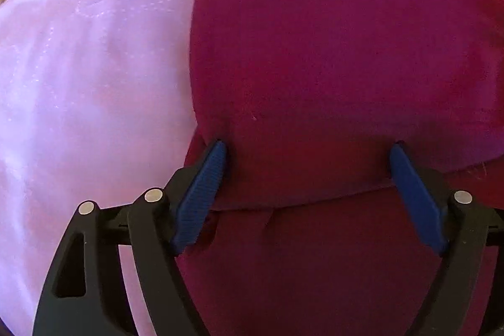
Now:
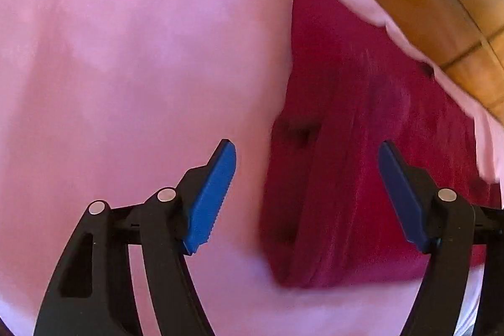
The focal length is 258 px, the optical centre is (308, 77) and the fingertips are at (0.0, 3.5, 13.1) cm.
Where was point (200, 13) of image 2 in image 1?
[88, 78]
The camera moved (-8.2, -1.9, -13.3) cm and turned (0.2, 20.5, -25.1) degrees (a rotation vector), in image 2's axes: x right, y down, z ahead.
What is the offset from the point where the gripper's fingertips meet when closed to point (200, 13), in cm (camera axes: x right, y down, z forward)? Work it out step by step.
Same point in image 1: (88, 78)
Lens distortion: too large to triangulate
Depth ≈ 20.3 cm
Right of the camera ≈ -9.3 cm
Down from the camera ≈ -5.5 cm
From the fingertips = (right, down, depth) − fingertips = (-9.3, -5.5, 20.3) − (0.0, 3.5, 13.1) = (-9.3, -9.0, 7.2) cm
Between the fingers? no
